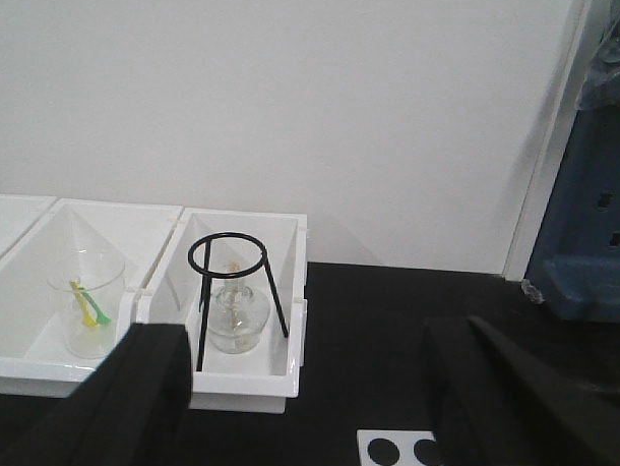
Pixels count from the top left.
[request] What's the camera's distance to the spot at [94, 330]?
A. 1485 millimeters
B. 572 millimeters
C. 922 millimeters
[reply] B
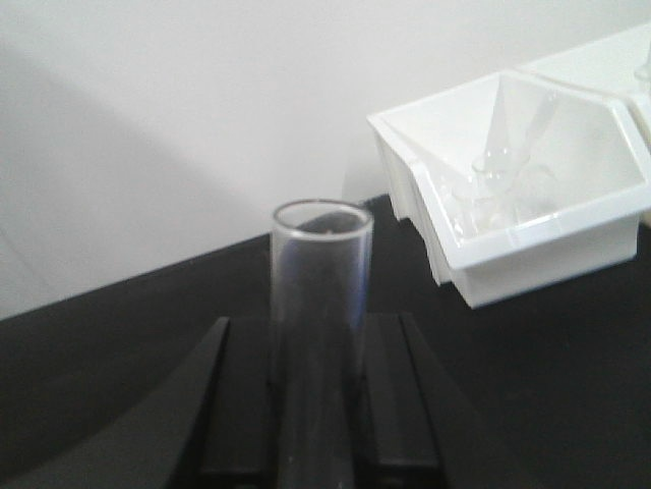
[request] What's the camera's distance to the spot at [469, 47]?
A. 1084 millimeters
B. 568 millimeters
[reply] B
